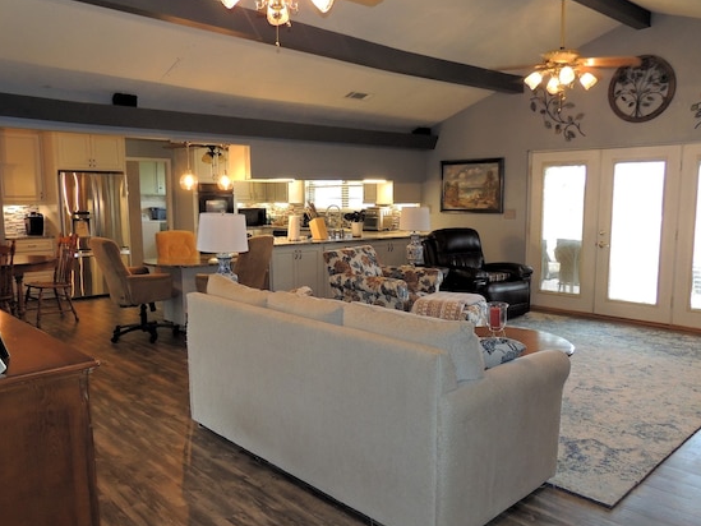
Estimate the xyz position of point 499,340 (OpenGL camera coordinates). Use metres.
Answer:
(0.70, -0.36, -2.68)

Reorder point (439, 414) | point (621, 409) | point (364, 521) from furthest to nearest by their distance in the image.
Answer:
1. point (621, 409)
2. point (364, 521)
3. point (439, 414)

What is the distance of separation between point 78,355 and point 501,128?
7287 millimetres

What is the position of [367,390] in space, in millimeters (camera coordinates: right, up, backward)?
(73, -551, -2483)

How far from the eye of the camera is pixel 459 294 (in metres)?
5.65

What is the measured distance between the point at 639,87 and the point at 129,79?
5646 millimetres

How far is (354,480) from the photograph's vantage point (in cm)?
261

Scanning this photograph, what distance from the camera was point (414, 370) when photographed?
227 centimetres

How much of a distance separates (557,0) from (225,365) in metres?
4.95

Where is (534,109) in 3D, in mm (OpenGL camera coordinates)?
(2468, 2061, -7687)

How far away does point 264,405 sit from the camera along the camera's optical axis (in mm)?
3077

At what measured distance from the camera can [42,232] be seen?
325 inches

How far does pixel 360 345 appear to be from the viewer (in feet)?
8.14

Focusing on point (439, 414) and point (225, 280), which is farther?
point (225, 280)

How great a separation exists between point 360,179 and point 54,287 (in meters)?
4.39

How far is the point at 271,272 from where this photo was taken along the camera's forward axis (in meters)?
7.25

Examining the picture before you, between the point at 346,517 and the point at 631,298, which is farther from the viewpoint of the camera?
the point at 631,298

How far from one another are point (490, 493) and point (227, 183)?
251 inches

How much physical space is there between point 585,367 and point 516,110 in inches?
165

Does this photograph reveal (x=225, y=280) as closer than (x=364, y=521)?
No

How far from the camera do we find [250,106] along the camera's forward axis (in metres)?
7.33

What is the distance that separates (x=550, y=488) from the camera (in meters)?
2.93

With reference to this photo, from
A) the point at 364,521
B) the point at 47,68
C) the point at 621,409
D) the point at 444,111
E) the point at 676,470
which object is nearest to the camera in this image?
the point at 364,521
